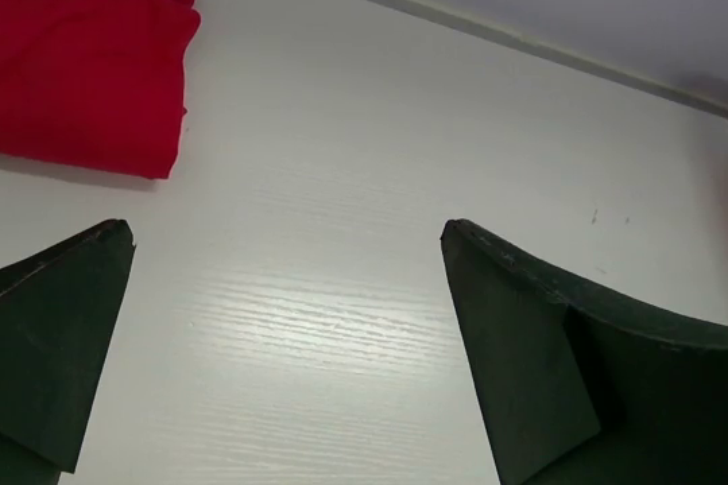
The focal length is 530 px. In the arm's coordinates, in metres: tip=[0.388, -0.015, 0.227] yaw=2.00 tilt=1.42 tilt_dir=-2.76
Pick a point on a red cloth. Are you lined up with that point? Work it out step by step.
Red cloth: at (64, 73)
Going straight down, the gripper lands at: (181, 362)
Gap right in the picture ≈ -0.098 m
Gap up in the picture ≈ 0.155 m
Picture right, in the arm's axes = (cos(yaw), sin(yaw)) = (cos(2.00), sin(2.00)) = (-0.416, 0.909)
Picture up, in the arm's axes = (-sin(yaw), cos(yaw)) = (-0.909, -0.416)
Move = gap right × picture right + gap up × picture up = -0.098 × (-0.416, 0.909) + 0.155 × (-0.909, -0.416) = (-0.100, -0.154) m
Target = tip + move = (0.388, -0.015) + (-0.100, -0.154) = (0.288, -0.169) m
Distance to move = √((-0.100)² + (-0.154)²) = 0.184 m
Lined up (within 0.02 m)? 0.184 ≥ 0.02, so no
